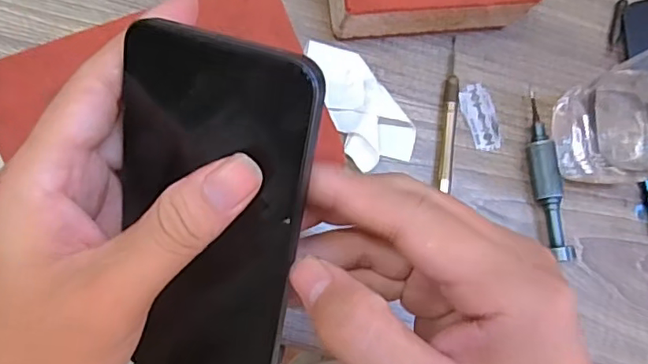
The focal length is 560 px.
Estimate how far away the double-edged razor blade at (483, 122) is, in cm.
34.2
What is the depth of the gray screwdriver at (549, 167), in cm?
33.6
